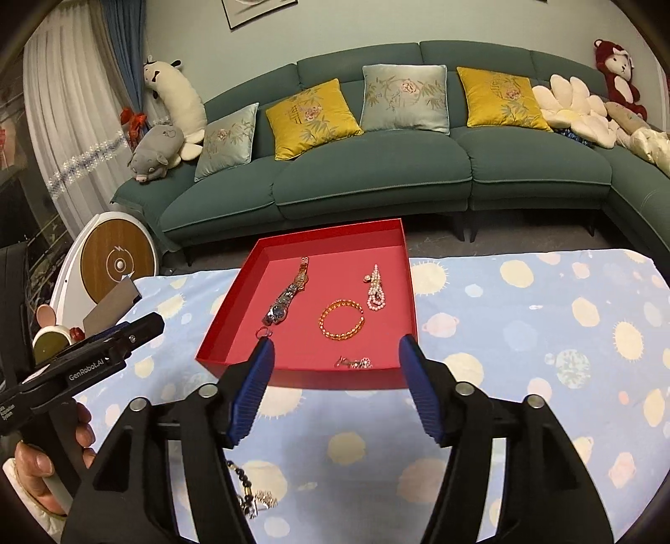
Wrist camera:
The nearer to the camera, of point x=541, y=302 and point x=310, y=237, is point x=541, y=302.
The estimated distance from point x=134, y=337 to point x=135, y=357 is 312 mm.
The camera depth at point x=316, y=95 is 1058 mm.
Point x=134, y=337 is at a depth of 137 mm.
Seen from the camera, of point x=253, y=434 and point x=199, y=282 the further one is point x=199, y=282.
